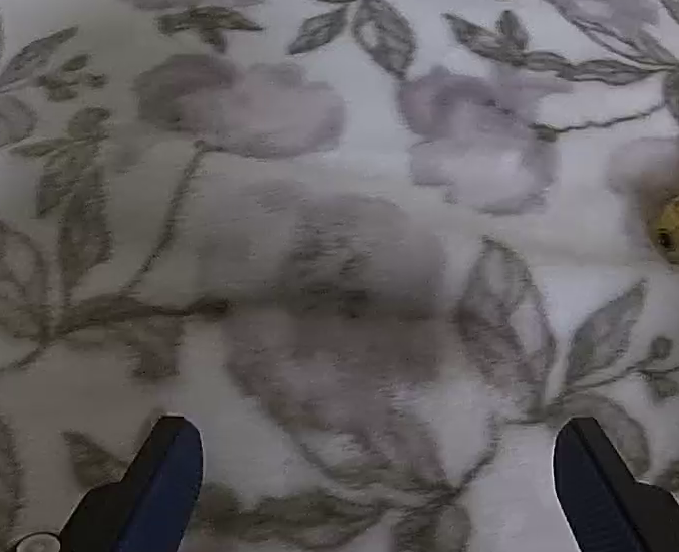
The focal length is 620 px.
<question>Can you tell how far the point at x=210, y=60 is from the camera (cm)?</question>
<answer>20.1 cm</answer>
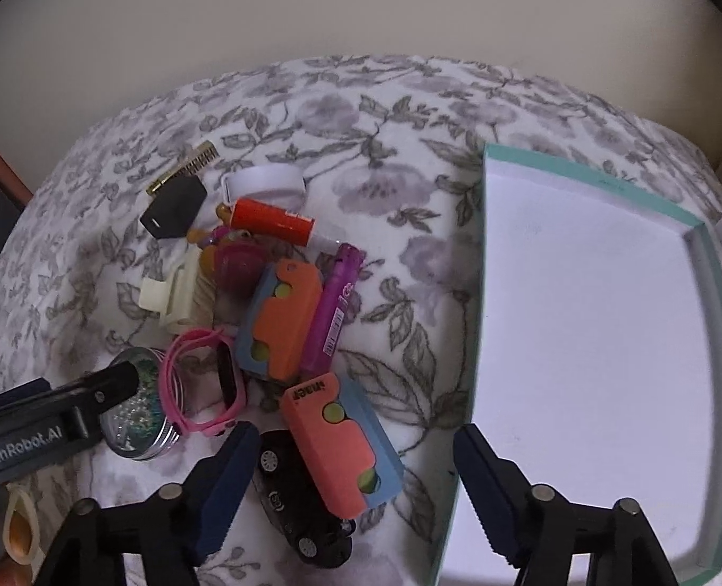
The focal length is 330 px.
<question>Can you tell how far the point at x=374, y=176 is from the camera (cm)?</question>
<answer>24.9 cm</answer>
